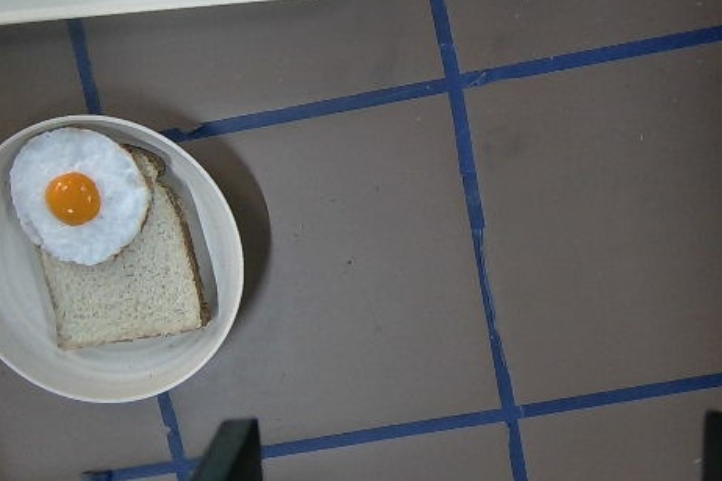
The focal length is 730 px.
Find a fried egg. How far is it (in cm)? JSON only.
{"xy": [78, 185], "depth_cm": 47.4}
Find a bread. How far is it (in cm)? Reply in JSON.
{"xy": [144, 292], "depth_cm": 49.7}
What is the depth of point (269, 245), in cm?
50.7
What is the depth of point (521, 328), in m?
0.509
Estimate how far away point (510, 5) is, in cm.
47.7
